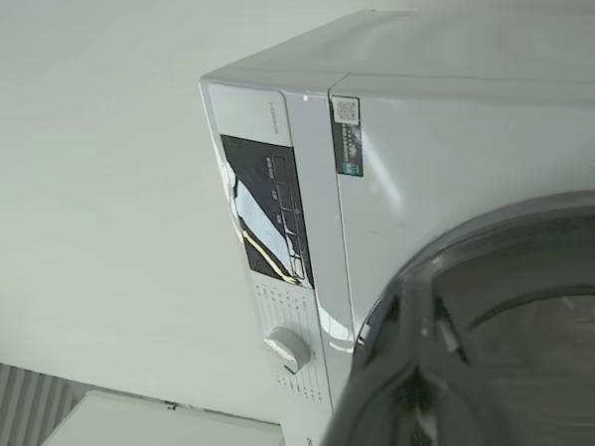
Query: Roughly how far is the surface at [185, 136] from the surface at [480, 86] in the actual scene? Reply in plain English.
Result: About 93.9 cm apart.
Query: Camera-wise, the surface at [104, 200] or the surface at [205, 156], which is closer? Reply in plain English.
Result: The surface at [205, 156] sits closer.
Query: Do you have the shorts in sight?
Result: No
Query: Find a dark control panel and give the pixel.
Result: [270, 210]
